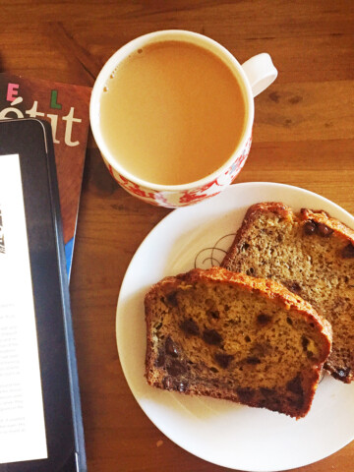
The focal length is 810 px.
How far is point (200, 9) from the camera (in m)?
0.500
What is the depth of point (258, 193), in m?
0.490
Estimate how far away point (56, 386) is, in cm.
47.4
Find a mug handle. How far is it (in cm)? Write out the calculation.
Location: (260, 72)
Opposite edges: (259, 93), (263, 52)
Apparent size = √((263 - 259)² + (93 - 52)²) = 41 px
Actual size ≈ 2.1 cm
Depth = focal length × actual size / apparent size = 810 × 2.1 / 41 = 41.5 cm
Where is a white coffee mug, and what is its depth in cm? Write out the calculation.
Location: (235, 161)
Opposite edges: (135, 195), (231, 55)
Apparent size = √((231 - 135)² + (195 - 55)²) = 170 px
Actual size ≈ 8.8 cm
Depth = focal length × actual size / apparent size = 810 × 8.8 / 170 = 41.9 cm
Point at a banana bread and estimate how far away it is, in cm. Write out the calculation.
Location: (235, 340)
Opposite edges: (147, 315), (322, 366)
Apparent size = √((322 - 147)² + (366 - 315)²) = 182 px
Actual size ≈ 10.8 cm
Depth = focal length × actual size / apparent size = 810 × 10.8 / 182 = 48.1 cm
